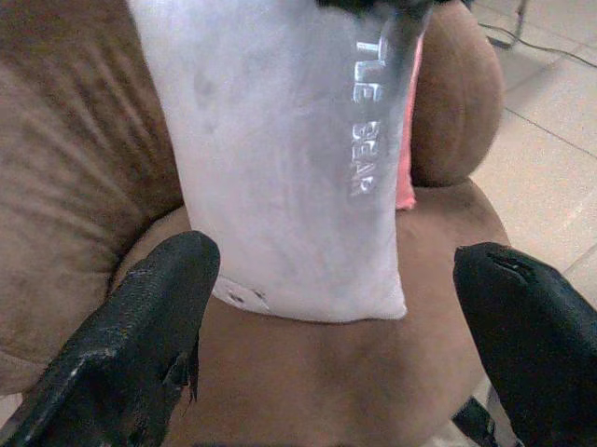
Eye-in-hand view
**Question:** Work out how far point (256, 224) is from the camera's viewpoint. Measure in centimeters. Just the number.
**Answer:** 37.2

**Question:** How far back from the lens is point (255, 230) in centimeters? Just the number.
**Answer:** 37.7

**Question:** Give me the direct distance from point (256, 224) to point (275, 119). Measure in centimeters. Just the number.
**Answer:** 11.1

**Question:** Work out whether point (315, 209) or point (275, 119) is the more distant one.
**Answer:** point (315, 209)

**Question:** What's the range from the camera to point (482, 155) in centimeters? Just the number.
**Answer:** 63.6

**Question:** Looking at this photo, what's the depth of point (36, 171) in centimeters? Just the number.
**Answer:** 48.2

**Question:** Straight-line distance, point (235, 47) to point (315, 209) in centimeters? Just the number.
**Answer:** 15.2

